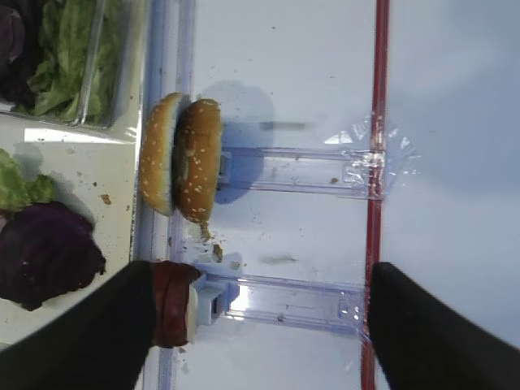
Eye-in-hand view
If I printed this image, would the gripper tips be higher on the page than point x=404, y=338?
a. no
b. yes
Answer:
b. yes
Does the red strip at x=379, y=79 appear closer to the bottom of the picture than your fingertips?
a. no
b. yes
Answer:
a. no
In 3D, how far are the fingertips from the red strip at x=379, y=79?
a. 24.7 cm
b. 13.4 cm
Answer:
a. 24.7 cm
